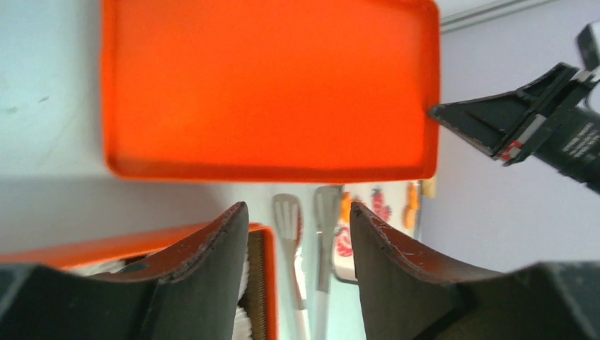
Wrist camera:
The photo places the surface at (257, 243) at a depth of two hundred ninety-three millimetres.
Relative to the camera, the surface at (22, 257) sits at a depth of one hundred eighty-seven millimetres.
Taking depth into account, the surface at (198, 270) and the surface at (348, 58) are two hundred eighty-three millimetres apart.
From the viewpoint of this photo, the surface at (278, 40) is two hundred eighty-four millimetres away.
